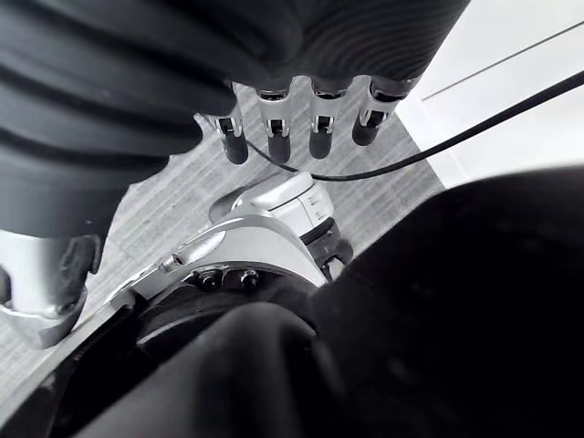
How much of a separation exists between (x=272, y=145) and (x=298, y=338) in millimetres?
141

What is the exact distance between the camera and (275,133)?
7.09 inches

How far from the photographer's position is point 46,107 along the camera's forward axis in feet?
0.176

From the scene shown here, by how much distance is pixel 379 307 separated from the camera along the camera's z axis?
51mm

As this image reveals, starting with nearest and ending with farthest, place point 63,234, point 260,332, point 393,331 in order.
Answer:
1. point 393,331
2. point 260,332
3. point 63,234

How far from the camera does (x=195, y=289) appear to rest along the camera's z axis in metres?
0.137

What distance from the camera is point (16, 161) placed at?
6.5 cm

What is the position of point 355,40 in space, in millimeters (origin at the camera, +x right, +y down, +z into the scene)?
(17, -45, 65)

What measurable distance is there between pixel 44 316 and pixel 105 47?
5.80 inches

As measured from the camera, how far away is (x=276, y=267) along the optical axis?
159 millimetres

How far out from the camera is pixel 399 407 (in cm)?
4.5

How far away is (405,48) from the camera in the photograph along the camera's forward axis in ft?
0.227

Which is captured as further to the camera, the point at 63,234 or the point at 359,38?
the point at 63,234

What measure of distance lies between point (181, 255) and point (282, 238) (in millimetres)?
91

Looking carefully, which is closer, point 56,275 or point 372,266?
point 372,266

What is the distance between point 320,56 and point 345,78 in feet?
0.070

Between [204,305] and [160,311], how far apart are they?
21mm

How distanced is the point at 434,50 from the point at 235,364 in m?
0.095

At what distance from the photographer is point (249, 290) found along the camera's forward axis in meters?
0.136

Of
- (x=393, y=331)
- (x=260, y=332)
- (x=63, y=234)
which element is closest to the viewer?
(x=393, y=331)

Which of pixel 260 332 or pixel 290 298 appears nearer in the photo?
pixel 260 332

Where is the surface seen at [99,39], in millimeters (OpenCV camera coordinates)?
(-33, -34, 49)

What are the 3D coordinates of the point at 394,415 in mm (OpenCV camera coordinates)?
(18, 30, 45)
